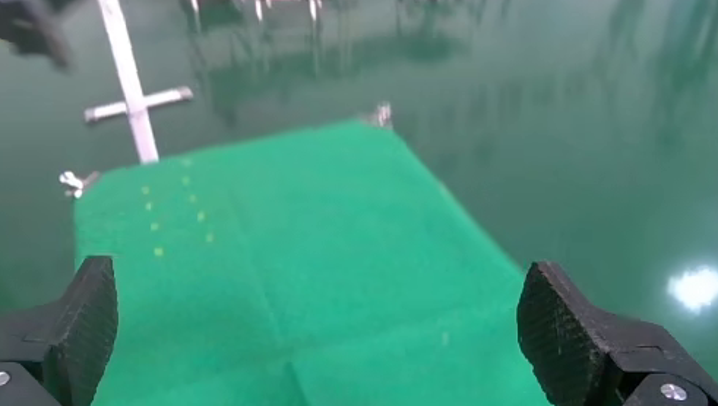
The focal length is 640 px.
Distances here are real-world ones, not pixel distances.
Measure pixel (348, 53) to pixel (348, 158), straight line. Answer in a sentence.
The vector from pixel (348, 53) to pixel (348, 158) has a length of 226cm.
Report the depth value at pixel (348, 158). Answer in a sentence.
In this image, the depth of pixel (348, 158) is roughly 116cm.
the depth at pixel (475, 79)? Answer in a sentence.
Looking through the camera, pixel (475, 79) is about 293cm away.
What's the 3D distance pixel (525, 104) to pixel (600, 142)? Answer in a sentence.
As the crow flies, pixel (525, 104) to pixel (600, 142) is 38cm.
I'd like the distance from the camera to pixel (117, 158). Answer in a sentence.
Pixel (117, 158) sits 243cm from the camera.
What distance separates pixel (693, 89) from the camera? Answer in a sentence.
The z-distance from the camera to pixel (693, 89) is 270cm.
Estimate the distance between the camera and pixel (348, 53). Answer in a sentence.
In this image, the depth of pixel (348, 53) is roughly 331cm.
